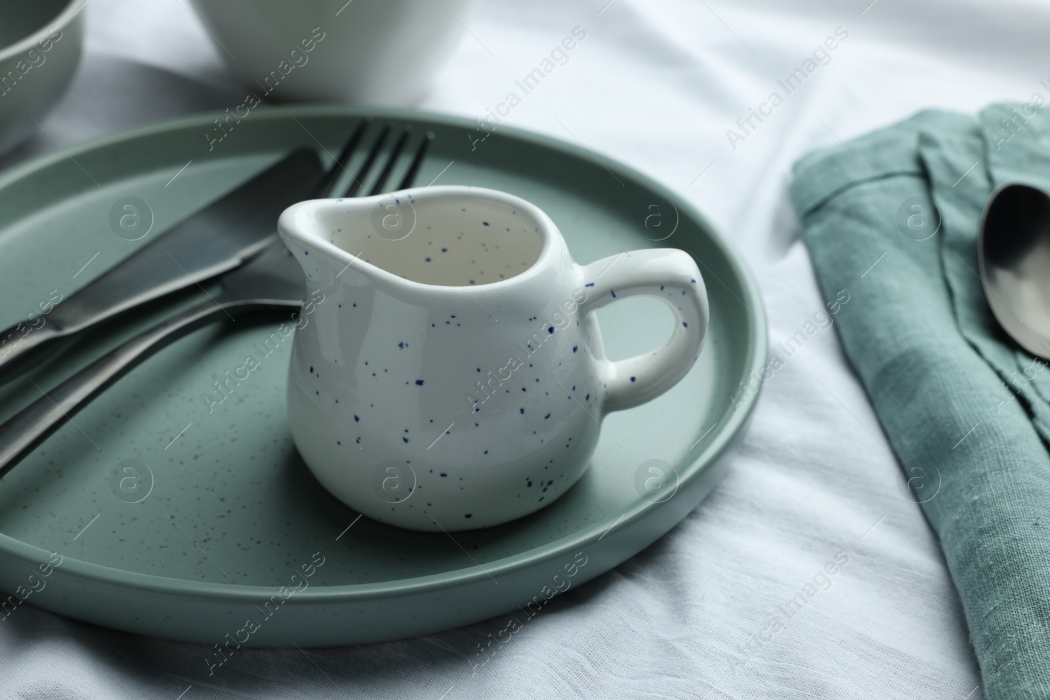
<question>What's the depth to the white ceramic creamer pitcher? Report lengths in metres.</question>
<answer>0.323 m</answer>
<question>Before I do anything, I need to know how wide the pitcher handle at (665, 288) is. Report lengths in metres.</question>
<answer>0.030 m</answer>
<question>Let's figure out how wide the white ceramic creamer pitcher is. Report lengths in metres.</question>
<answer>0.082 m</answer>
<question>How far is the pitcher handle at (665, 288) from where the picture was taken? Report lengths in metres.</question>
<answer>0.336 m</answer>
